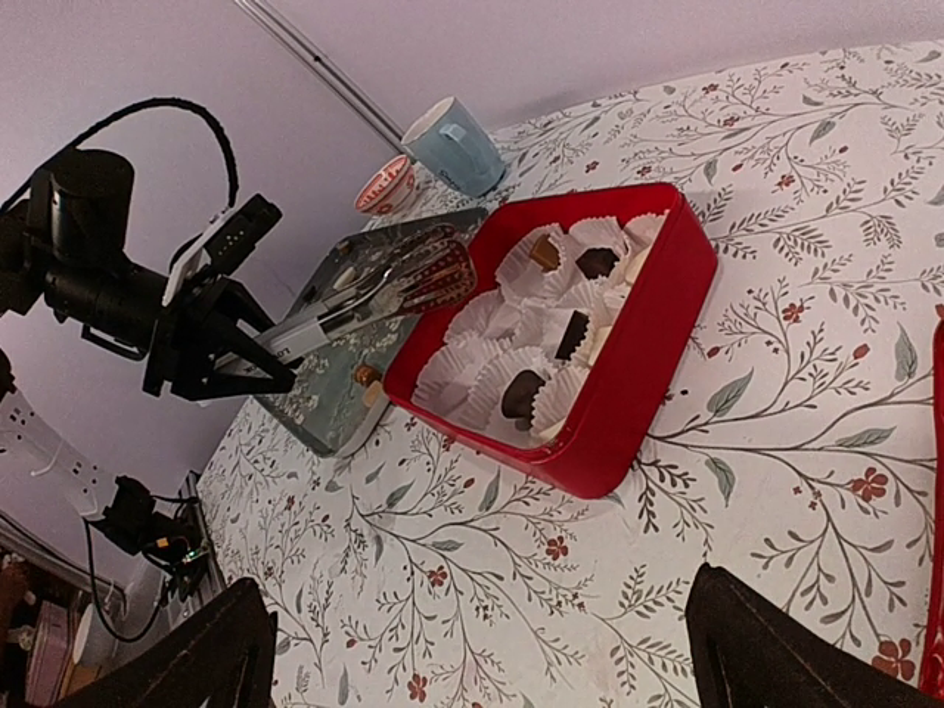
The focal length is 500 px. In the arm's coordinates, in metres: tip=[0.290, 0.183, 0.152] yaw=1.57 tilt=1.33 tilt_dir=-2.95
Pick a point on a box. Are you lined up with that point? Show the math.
Box: at (587, 457)
Spot straight below the gripper: (695, 666)
Error right in the image: about -0.019 m
Error up in the image: about 0.104 m
Image right, in the arm's axes = (cos(yaw), sin(yaw)) = (cos(1.57), sin(1.57)) = (0.001, 1.000)
Image up, in the arm's axes = (-sin(yaw), cos(yaw)) = (-1.000, 0.001)
Move = error right * image right + error up * image up = -0.019 * (0.001, 1.000) + 0.104 * (-1.000, 0.001) = (-0.104, -0.019) m
New position = tip + move = (0.290, 0.183) + (-0.104, -0.019) = (0.186, 0.164) m
Length of the move = sqrt((-0.104)^2 + (-0.019)^2) = 0.106 m
Lined up (within 0.02 m)? 0.106 >= 0.02, so no
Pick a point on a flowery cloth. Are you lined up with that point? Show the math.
Flowery cloth: at (431, 575)
Spot straight below the gripper: (695, 666)
Error right in the image: about -0.155 m
Error up in the image: about 0.090 m
Image right, in the arm's axes = (cos(yaw), sin(yaw)) = (cos(1.57), sin(1.57)) = (0.001, 1.000)
Image up, in the arm's axes = (-sin(yaw), cos(yaw)) = (-1.000, 0.001)
Move = error right * image right + error up * image up = -0.155 * (0.001, 1.000) + 0.090 * (-1.000, 0.001) = (-0.090, -0.155) m
New position = tip + move = (0.290, 0.183) + (-0.090, -0.155) = (0.200, 0.028) m
Length of the move = sqrt((-0.090)^2 + (-0.155)^2) = 0.179 m
Lined up (within 0.02 m)? 0.179 >= 0.02, so no
